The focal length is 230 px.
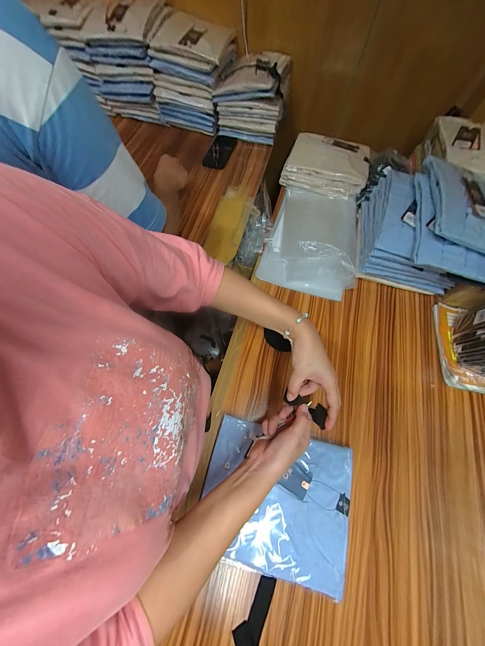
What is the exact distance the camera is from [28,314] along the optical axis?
5.84 inches

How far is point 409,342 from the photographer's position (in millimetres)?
560

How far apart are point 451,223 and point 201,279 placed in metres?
0.502

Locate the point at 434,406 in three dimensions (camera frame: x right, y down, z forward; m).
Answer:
(0.416, 0.180, 0.499)

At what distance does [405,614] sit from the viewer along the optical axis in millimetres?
361

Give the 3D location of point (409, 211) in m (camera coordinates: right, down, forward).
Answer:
(0.383, -0.256, 0.529)

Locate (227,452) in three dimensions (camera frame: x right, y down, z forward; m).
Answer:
(-0.028, 0.240, 0.426)

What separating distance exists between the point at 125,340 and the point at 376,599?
1.841 feet

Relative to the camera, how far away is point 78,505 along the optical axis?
0.532 feet

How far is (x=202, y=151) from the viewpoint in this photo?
855 mm

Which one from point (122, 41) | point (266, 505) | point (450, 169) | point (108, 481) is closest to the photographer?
point (108, 481)

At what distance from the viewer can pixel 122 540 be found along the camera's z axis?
0.175 metres

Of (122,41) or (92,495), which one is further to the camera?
(122,41)

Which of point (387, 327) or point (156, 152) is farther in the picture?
point (156, 152)

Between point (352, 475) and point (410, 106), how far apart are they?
1.469 meters

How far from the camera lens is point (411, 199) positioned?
0.543m

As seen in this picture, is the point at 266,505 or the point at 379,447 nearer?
the point at 266,505

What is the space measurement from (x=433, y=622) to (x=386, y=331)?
497mm

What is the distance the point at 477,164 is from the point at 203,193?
738 mm

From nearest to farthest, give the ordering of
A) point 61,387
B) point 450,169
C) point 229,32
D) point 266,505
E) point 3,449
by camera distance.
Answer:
point 3,449 → point 61,387 → point 266,505 → point 450,169 → point 229,32

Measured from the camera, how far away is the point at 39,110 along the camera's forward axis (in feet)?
0.762

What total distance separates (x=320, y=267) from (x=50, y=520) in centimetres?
63.4

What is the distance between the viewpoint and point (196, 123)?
2.864 feet
